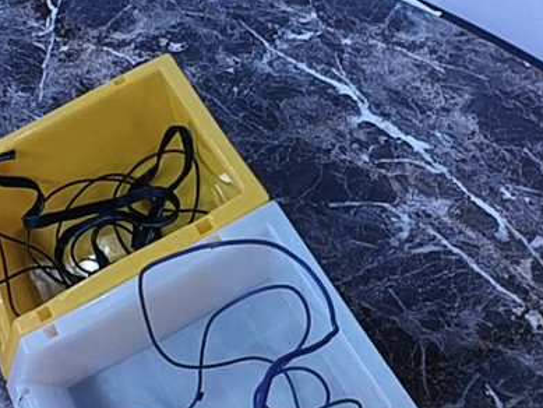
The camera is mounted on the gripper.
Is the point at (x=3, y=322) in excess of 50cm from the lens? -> no
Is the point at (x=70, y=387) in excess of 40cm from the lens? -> no
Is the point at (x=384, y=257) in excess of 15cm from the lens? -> yes
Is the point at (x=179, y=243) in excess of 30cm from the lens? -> no
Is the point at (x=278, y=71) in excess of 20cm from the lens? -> yes
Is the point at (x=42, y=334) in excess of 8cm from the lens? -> yes
